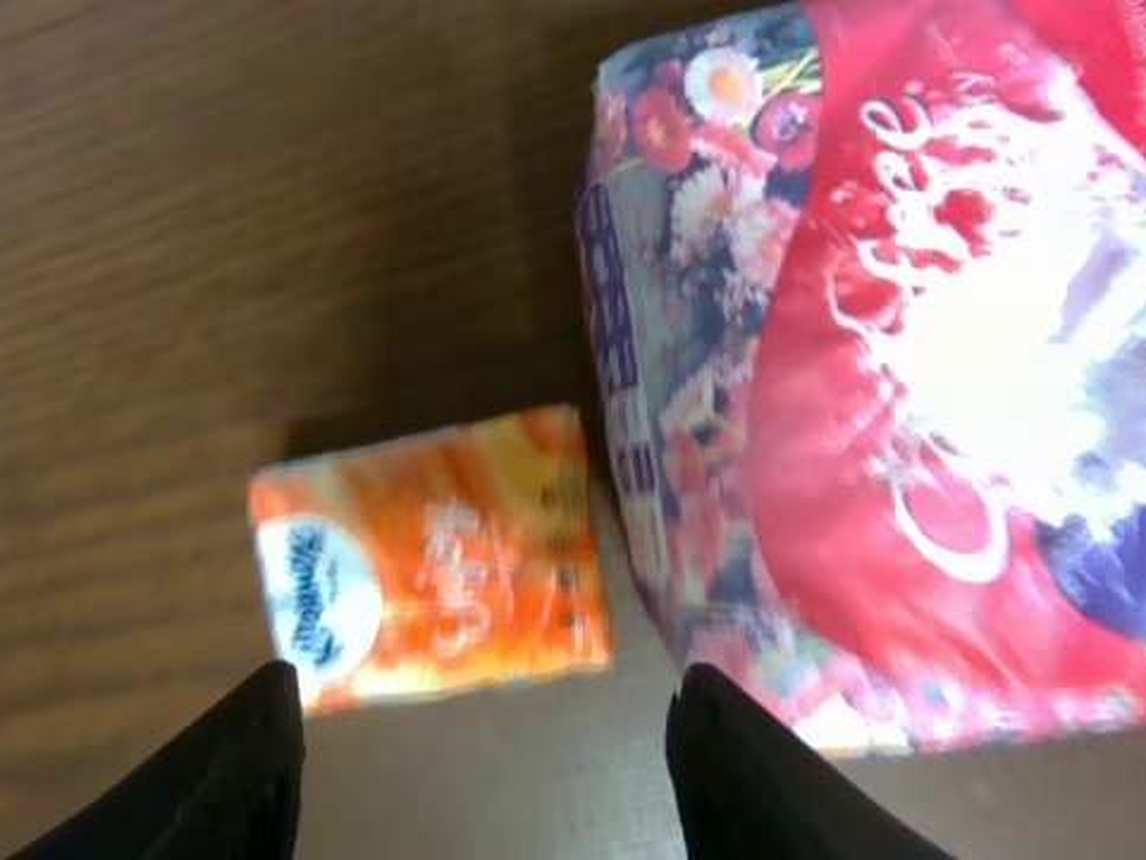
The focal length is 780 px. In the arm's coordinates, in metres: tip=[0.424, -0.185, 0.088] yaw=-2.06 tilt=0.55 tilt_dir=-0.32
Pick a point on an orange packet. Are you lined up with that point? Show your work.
Orange packet: at (435, 598)
Spot straight below the gripper: (507, 622)
Error right in the picture ~ -0.015 m
Error up in the picture ~ 0.005 m
Picture right, in the arm's axes = (cos(yaw), sin(yaw)) = (cos(-2.06), sin(-2.06)) = (-0.470, -0.883)
Picture up, in the arm's axes = (-sin(yaw), cos(yaw)) = (0.883, -0.470)
Move = error right * picture right + error up * picture up = -0.015 * (-0.470, -0.883) + 0.005 * (0.883, -0.470) = (0.011, 0.011) m
Goal = tip + move = (0.424, -0.185) + (0.011, 0.011) = (0.435, -0.174) m
Distance to move = sqrt(0.011**2 + 0.011**2) = 0.016 m
Lined up (within 0.02 m)? 0.016 < 0.02, so yes
